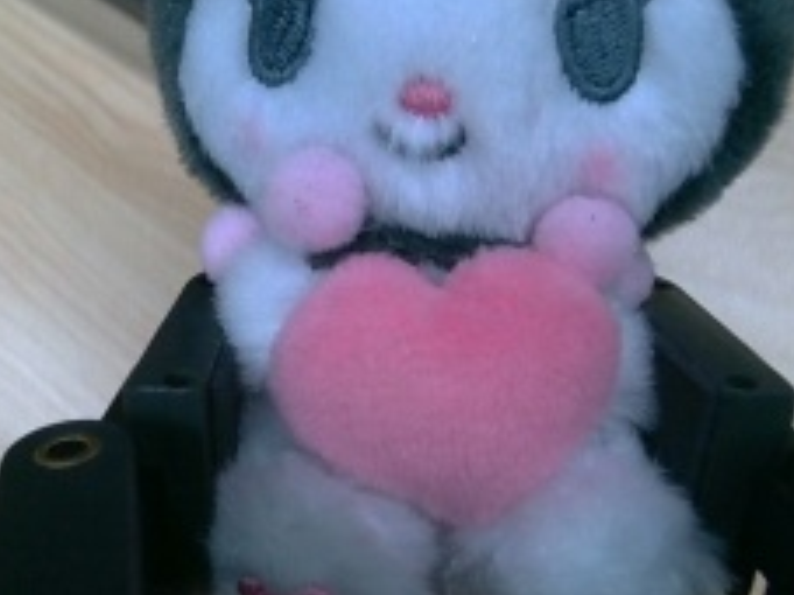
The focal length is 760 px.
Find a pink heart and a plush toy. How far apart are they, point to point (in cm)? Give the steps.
Pink heart: at (442, 383), depth ≈ 6.2 cm
Plush toy: at (473, 57), depth ≈ 6.4 cm
Difference across the image ≈ 2.7 cm
Depth difference = 6.4 − 6.2 = 0.2 cm
Total distance = √(difference across the image² + depth difference²) = √(2.7² + 0.2²) = 2.7 cm
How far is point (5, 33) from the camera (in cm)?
23.8
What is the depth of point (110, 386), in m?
0.22
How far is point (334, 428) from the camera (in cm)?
6.4
